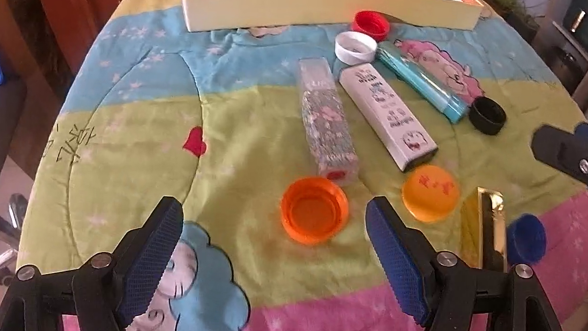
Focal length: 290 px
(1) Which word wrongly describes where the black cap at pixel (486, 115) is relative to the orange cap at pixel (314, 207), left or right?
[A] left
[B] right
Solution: [A]
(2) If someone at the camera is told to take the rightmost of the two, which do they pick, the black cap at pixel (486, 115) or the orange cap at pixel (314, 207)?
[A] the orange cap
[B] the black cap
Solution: [B]
